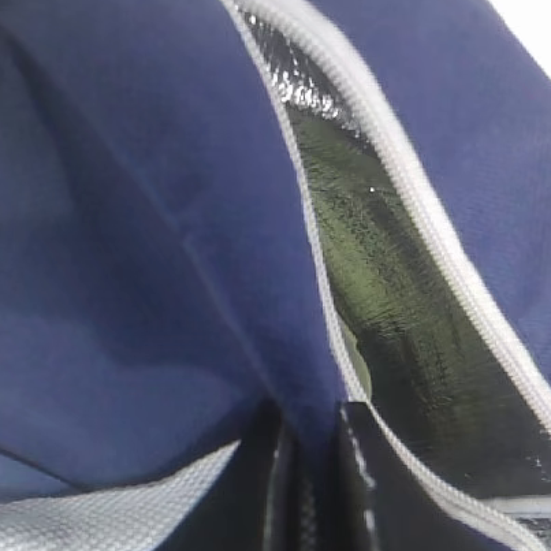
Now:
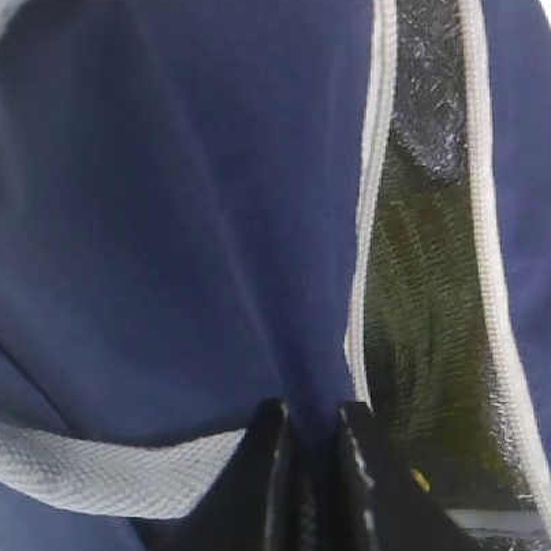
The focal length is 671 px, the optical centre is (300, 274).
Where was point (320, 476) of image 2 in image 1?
on the gripper
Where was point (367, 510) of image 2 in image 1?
on the gripper
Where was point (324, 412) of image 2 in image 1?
on the gripper
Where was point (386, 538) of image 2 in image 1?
on the gripper
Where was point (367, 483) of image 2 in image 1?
on the gripper
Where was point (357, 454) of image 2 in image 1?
on the gripper
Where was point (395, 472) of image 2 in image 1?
on the gripper
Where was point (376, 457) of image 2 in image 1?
on the gripper
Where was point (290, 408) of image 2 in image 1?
on the gripper
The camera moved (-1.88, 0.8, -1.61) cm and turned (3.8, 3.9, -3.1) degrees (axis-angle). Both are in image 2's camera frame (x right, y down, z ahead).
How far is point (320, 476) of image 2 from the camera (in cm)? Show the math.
Same point in image 1: it moves with the camera, so can't triangulate
Depth: about 10.7 cm
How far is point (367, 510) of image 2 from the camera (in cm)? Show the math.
Same point in image 1: it moves with the camera, so can't triangulate
Depth: about 8.1 cm
